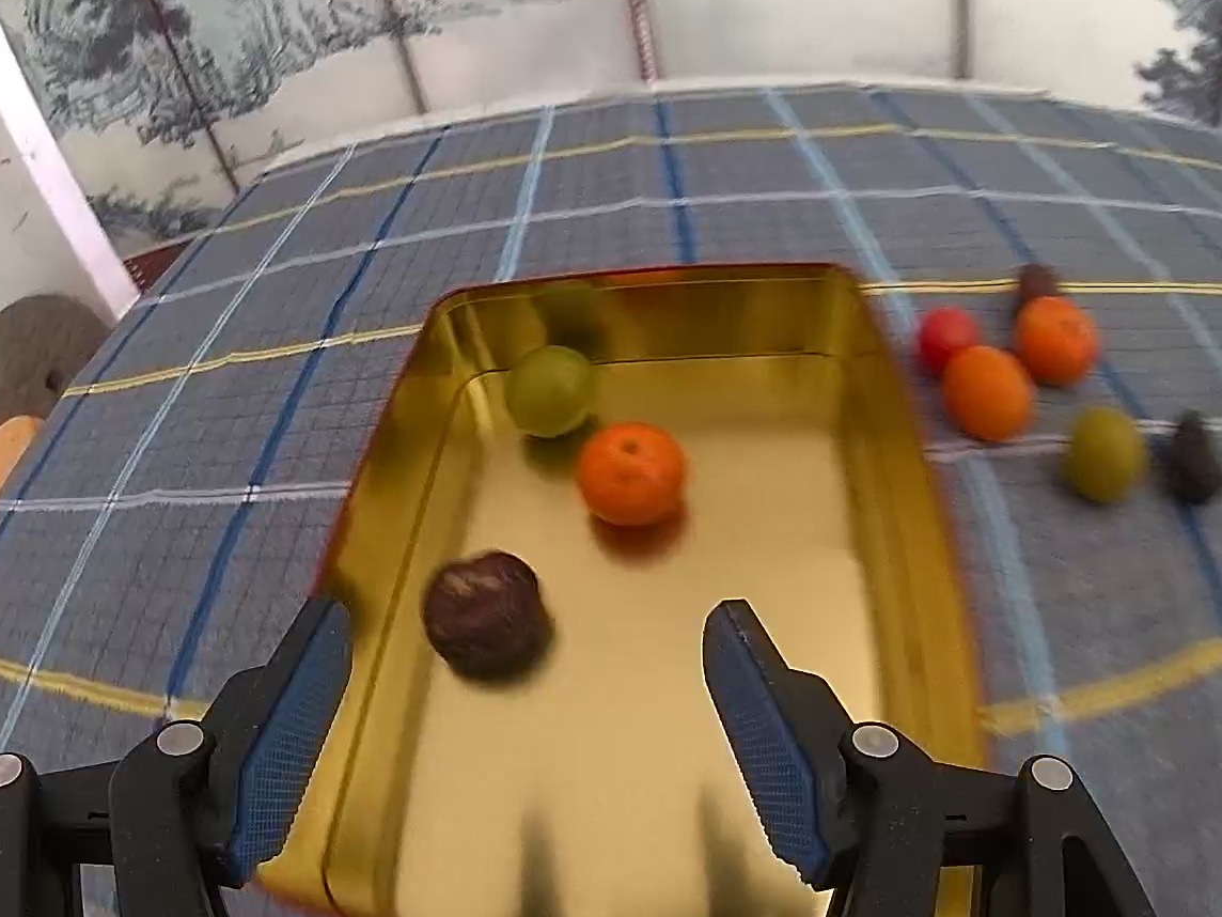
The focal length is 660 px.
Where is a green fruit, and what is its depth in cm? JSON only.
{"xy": [549, 391], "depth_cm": 25.3}
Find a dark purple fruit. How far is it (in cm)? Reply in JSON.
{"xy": [487, 616], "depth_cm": 19.5}
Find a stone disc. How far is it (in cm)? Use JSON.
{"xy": [31, 375], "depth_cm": 126.1}
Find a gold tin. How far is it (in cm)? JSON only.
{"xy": [912, 461], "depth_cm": 17.6}
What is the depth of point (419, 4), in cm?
97.4
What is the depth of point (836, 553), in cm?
20.6
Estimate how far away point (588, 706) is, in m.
0.191
